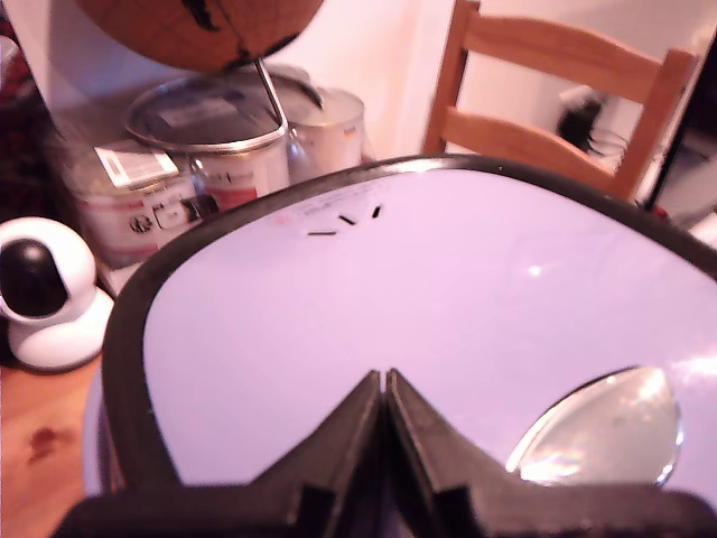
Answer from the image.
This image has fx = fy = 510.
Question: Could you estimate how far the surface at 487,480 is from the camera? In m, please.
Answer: 0.078 metres.

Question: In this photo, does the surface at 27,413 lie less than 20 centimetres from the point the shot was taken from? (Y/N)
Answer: N.

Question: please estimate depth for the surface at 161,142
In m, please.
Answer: 0.485 metres.

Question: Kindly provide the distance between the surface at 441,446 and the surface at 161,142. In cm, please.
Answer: 47.0 centimetres.

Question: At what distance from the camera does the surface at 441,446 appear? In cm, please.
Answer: 9.0 centimetres.

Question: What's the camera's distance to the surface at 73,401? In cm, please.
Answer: 40.8 centimetres.

